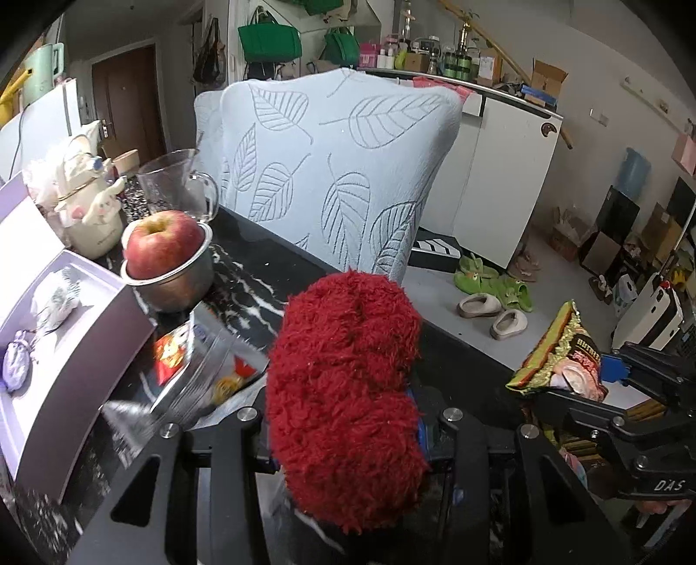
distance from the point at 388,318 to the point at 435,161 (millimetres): 255
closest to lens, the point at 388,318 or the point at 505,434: point at 505,434
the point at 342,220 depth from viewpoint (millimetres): 365
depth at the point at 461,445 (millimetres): 62
